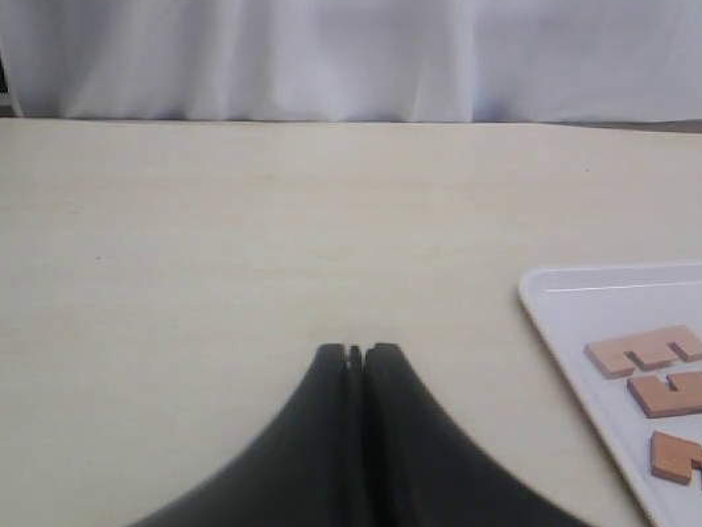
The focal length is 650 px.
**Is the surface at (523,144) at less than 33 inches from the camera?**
yes

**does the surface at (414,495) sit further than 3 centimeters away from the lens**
yes

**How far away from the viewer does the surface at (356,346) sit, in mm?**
Approximately 392 millimeters.

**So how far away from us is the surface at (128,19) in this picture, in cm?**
About 60.3 centimeters from the camera.

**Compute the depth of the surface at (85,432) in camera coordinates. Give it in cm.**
About 33.8 centimeters from the camera.

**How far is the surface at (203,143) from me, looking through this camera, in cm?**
Estimated at 62.6 centimeters.

